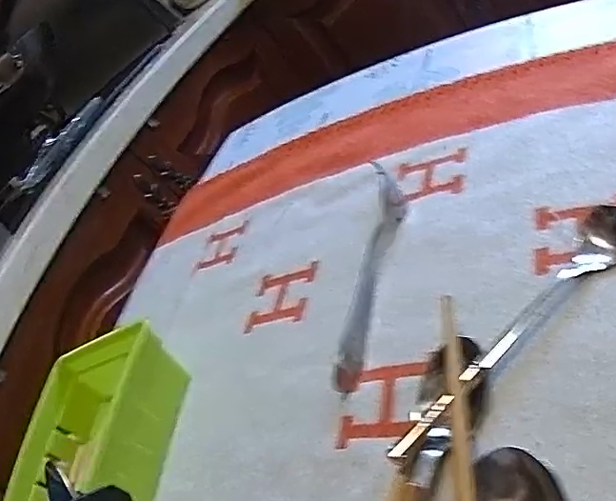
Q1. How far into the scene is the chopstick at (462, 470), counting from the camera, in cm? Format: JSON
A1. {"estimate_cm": 18}

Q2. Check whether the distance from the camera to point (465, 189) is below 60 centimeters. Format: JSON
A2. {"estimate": true}

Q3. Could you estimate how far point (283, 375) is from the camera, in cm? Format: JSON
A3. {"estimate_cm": 29}

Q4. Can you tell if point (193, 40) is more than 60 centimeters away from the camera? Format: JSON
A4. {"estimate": true}

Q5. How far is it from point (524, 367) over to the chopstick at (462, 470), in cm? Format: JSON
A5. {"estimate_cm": 5}

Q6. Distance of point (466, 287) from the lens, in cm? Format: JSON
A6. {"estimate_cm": 25}

